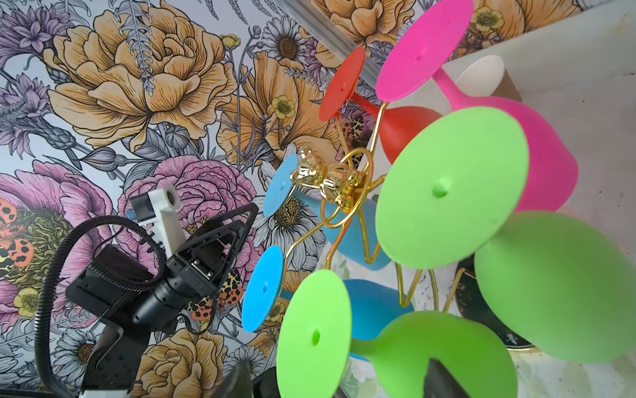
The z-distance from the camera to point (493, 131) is 0.113 meters.
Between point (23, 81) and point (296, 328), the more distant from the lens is point (23, 81).
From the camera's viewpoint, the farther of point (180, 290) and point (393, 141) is point (180, 290).
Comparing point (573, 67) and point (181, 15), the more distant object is point (181, 15).
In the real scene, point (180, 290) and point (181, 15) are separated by 0.588 meters, point to point.
